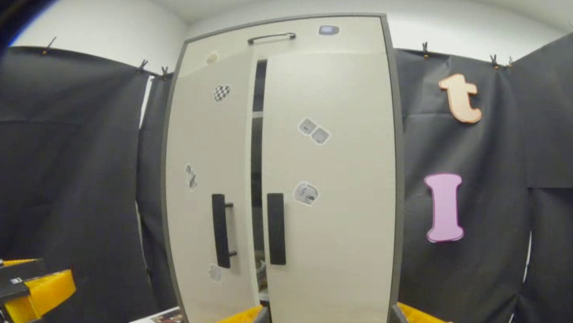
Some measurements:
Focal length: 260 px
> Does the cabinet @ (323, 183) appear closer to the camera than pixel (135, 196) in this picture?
Yes.
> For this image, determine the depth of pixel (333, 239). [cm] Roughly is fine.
Approximately 43 centimeters.
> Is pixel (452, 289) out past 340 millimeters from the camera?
Yes.
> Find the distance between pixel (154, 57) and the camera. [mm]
Approximately 1246 millimeters.
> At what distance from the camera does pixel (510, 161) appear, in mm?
Approximately 798 millimeters.
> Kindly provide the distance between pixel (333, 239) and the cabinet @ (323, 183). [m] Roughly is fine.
Approximately 0.12 meters.
